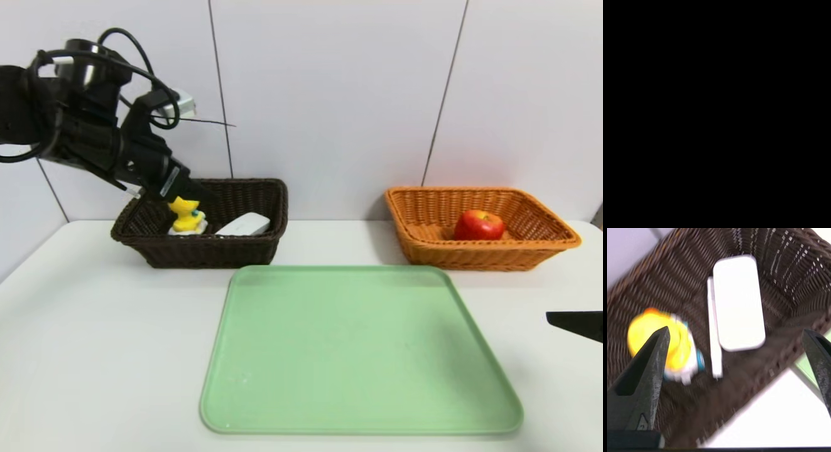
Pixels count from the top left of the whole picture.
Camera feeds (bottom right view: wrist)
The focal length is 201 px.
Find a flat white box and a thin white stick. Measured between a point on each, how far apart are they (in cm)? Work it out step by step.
Flat white box: at (739, 303), depth ≈ 26.8 cm
Thin white stick: at (713, 331), depth ≈ 28.9 cm
Offset in the image plane ≈ 5.0 cm
Depth offset = 28.9 − 26.8 = 2.1 cm
Distance = √(offset in the image plane² + depth offset²) = √(5.0² + 2.1²) = 5.4 cm
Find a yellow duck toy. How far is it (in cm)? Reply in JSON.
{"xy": [678, 345], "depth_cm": 22.0}
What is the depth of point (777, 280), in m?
0.29
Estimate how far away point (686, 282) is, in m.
0.29
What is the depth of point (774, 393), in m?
0.28
